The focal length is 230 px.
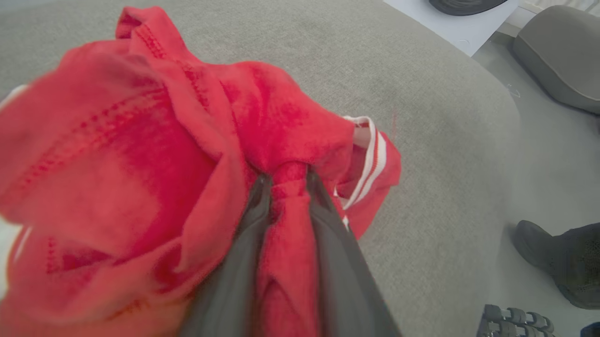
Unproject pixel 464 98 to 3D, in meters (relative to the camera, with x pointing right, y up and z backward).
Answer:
(0.204, 0.076, -0.276)

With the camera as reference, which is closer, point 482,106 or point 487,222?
point 487,222

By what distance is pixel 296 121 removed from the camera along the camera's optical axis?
0.100 meters

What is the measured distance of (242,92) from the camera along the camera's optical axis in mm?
107

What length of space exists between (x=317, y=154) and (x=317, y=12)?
0.273 m

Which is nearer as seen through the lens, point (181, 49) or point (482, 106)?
point (181, 49)

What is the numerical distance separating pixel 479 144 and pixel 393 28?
20.4 centimetres

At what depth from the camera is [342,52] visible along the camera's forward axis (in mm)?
250

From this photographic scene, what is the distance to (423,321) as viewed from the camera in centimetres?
13.5

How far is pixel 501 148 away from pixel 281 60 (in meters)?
0.265

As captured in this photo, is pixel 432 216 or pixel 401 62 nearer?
pixel 432 216

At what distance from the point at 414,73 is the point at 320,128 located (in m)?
0.234

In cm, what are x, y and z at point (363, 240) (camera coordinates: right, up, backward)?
(4.2, -5.1, -14.6)

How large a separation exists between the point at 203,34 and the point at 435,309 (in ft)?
0.923

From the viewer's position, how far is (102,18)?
0.635ft

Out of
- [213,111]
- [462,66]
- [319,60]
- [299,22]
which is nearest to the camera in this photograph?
[213,111]

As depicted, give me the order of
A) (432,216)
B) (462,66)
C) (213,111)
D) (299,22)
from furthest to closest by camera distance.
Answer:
(462,66)
(299,22)
(432,216)
(213,111)

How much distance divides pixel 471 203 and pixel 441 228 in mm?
53

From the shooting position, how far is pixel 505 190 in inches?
8.89

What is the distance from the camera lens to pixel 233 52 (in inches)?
7.90

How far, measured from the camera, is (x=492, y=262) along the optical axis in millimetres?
176

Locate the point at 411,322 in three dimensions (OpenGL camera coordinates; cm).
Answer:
(6.8, -9.7, -13.2)

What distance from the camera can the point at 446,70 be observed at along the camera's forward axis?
0.985 ft
